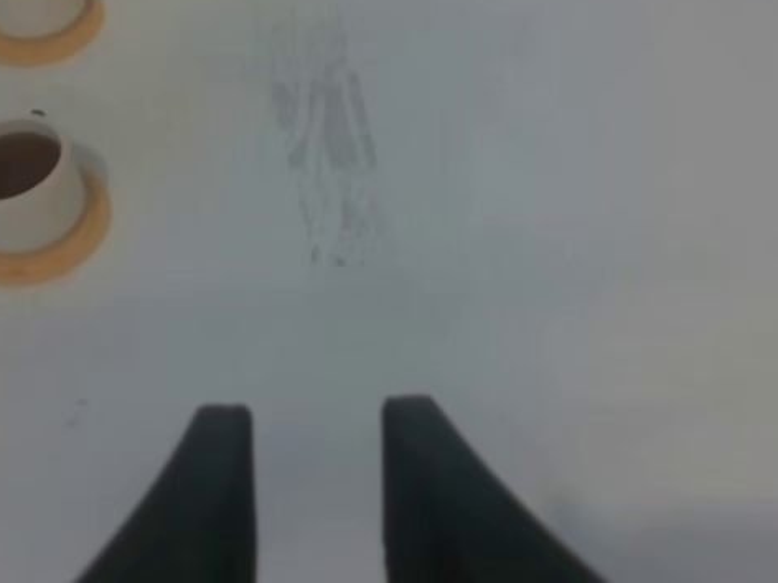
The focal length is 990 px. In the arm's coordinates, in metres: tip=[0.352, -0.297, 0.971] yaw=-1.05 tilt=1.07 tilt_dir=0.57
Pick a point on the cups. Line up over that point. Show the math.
Cups: pixel (9, 180)
Where the gripper would land: below the image
Offset right in the image ≈ -0.133 m
Offset up in the image ≈ 0.220 m
Image right, in the arm's axes = (cos(yaw), sin(yaw)) = (cos(-1.05), sin(-1.05)) = (0.498, -0.867)
Image up, in the arm's axes = (-sin(yaw), cos(yaw)) = (0.867, 0.498)
Move = offset right × image right + offset up × image up = -0.133 × (0.498, -0.867) + 0.220 × (0.867, 0.498) = (0.125, 0.225) m
New position = tip + move = (0.352, -0.297) + (0.125, 0.225) = (0.477, -0.072) m
Distance to move = √(0.125² + 0.225²) = 0.257 m
Already lined up (within 0.02 m)? 0.257 ≥ 0.02, so no
